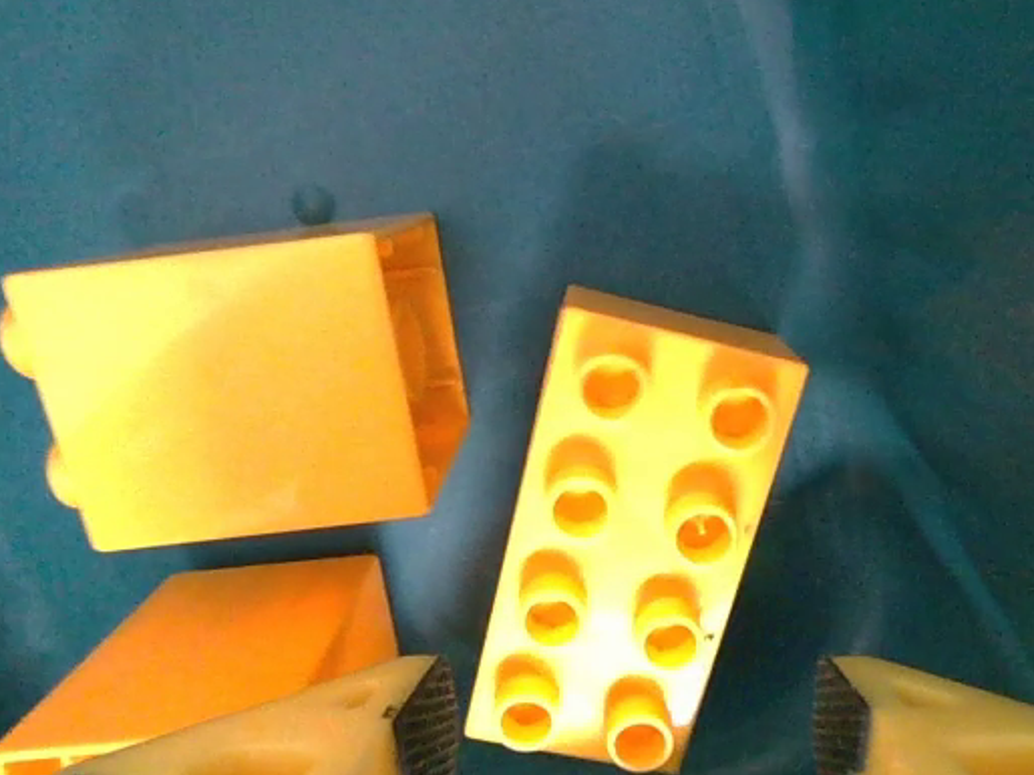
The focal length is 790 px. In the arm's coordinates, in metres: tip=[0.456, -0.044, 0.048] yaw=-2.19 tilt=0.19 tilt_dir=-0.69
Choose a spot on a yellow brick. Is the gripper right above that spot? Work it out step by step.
Yellow brick: pixel (636, 546)
Going straight down, the gripper lands at: (635, 634)
Offset right in the picture ≈ 0.000 m
Offset up in the picture ≈ 0.012 m
Picture right, in the arm's axes = (cos(yaw), sin(yaw)) = (cos(-2.19), sin(-2.19)) = (-0.580, -0.814)
Picture up, in the arm's axes = (-sin(yaw), cos(yaw)) = (0.814, -0.580)
Move = offset right · picture right + offset up · picture up = 0.000 · (-0.580, -0.814) + 0.012 · (0.814, -0.580) = (0.010, -0.007) m
Goal = tip + move = (0.456, -0.044) + (0.010, -0.007) = (0.466, -0.051) m
Length of the move = √(0.010² + (-0.007)²) = 0.012 m
Lined up (within 0.02 m)? 0.012 < 0.02, so yes
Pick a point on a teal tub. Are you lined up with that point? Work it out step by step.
Teal tub: pixel (954, 208)
Going straight down, the gripper lands at: (635, 634)
Offset right in the picture ≈ 0.034 m
Offset up in the picture ≈ 0.056 m
Picture right, in the arm's axes = (cos(yaw), sin(yaw)) = (cos(-2.19), sin(-2.19)) = (-0.580, -0.814)
Picture up, in the arm's axes = (-sin(yaw), cos(yaw)) = (0.814, -0.580)
Move = offset right · picture right + offset up · picture up = 0.034 · (-0.580, -0.814) + 0.056 · (0.814, -0.580) = (0.026, -0.060) m
Goal = tip + move = (0.456, -0.044) + (0.026, -0.060) = (0.482, -0.104) m
Length of the move = √(0.026² + (-0.060)²) = 0.065 m
Lined up (within 0.02 m)? 0.065 ≥ 0.02, so no
